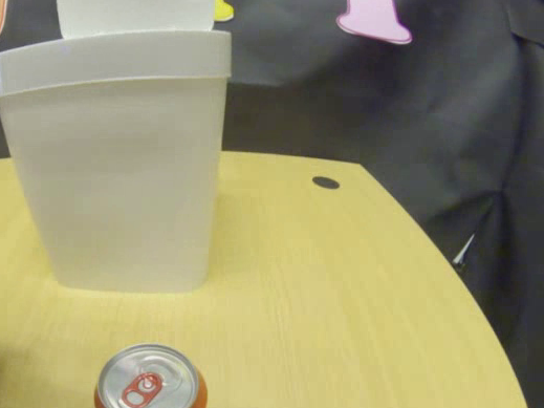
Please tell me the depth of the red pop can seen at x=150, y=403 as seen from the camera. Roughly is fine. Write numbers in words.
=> twelve centimetres
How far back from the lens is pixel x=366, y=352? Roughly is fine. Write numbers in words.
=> thirty centimetres
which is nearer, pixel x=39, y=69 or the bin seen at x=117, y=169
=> pixel x=39, y=69
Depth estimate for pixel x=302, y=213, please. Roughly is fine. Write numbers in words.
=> fifty-four centimetres
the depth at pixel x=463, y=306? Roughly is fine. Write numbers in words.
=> forty centimetres
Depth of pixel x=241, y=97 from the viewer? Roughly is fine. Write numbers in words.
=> seventy centimetres
